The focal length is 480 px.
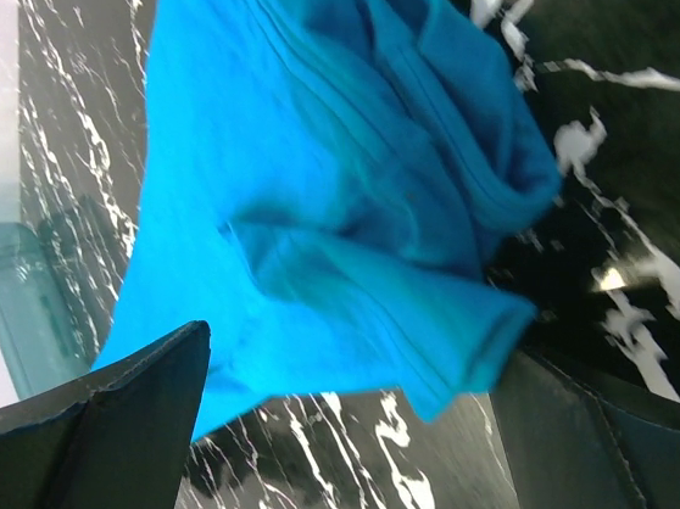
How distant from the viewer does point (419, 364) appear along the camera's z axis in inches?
5.00

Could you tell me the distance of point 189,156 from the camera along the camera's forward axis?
8.57 inches

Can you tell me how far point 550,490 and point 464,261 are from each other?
5.5cm

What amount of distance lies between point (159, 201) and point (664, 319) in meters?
0.24

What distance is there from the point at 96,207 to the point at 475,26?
1.349ft

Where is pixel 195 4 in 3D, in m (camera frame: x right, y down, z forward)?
(-0.045, -0.079, 0.153)

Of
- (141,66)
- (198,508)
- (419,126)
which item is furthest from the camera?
(198,508)

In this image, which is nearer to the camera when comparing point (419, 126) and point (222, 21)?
point (419, 126)

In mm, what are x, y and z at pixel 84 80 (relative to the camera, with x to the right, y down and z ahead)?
(-200, -136, 379)

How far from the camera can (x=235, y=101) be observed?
177 mm

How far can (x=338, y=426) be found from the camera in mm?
230

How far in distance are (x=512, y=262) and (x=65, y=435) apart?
0.12 m

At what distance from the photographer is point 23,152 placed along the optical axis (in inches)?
24.59

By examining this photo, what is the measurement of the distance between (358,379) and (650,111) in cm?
13.3

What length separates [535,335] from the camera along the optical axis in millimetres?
138

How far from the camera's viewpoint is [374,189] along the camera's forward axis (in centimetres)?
11.3

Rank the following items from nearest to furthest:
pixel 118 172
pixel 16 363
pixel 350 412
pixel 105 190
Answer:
pixel 350 412 < pixel 118 172 < pixel 105 190 < pixel 16 363

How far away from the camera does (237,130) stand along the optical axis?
7.26 inches

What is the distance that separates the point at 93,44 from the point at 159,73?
0.18m

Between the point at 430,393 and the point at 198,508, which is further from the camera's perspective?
the point at 198,508

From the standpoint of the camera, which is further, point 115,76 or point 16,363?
point 16,363

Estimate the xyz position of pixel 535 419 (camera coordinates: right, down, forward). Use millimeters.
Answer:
(45, 38, 107)

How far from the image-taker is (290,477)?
283 mm
